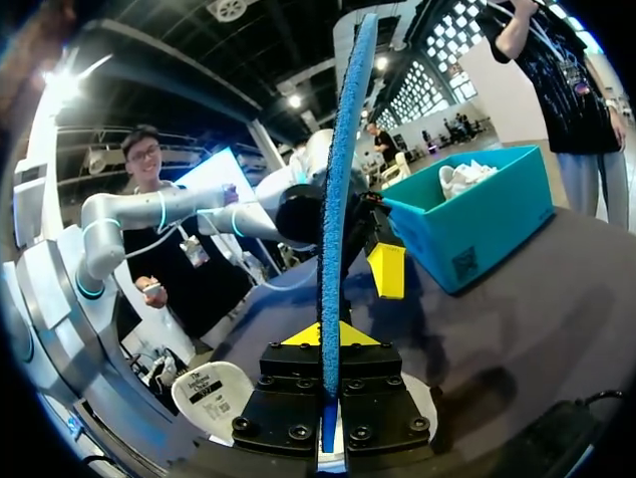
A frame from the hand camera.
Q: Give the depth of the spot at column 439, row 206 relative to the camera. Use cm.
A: 23.5
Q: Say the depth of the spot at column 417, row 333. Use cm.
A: 24.8
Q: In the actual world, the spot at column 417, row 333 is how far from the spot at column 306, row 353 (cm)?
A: 23.6
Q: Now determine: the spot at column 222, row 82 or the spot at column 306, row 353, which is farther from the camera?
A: spot at column 222, row 82
